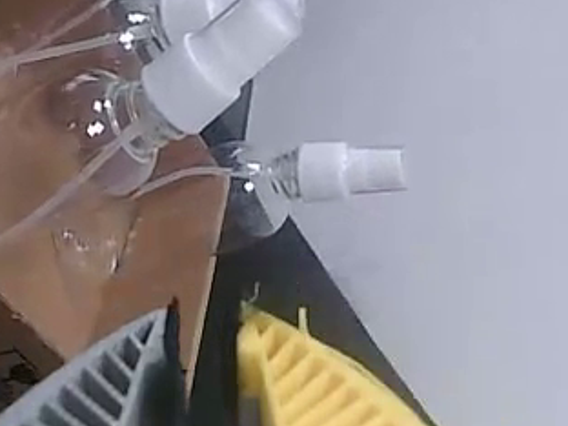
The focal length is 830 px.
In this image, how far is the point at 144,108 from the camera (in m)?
0.228

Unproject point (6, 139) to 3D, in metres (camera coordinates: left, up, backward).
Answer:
(0.111, 0.030, -0.330)

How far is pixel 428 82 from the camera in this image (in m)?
1.172

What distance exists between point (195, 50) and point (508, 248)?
2.856 feet

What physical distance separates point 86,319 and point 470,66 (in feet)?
2.927

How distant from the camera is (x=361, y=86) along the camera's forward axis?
1241mm

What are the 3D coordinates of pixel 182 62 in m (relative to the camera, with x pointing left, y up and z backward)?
(0.027, 0.040, -0.218)

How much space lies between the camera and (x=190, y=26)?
248mm

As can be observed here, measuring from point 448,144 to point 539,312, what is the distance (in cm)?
26.1

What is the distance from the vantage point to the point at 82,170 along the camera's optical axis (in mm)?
242

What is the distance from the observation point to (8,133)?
332 millimetres

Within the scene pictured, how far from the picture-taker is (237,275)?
498 mm

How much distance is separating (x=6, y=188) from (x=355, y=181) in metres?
0.137

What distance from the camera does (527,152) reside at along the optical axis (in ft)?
3.445

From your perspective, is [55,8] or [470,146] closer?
[55,8]

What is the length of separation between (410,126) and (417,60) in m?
0.101

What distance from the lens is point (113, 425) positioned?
0.104 metres

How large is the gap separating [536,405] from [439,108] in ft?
1.372

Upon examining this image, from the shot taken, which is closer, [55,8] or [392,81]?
[55,8]

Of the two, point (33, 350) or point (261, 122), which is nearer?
point (33, 350)

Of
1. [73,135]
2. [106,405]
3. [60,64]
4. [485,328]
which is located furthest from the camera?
[485,328]

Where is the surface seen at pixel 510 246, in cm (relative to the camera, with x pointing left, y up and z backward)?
(-28.1, -4.2, -102.8)

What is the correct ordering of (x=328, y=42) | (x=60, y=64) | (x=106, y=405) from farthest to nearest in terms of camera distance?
(x=328, y=42), (x=60, y=64), (x=106, y=405)
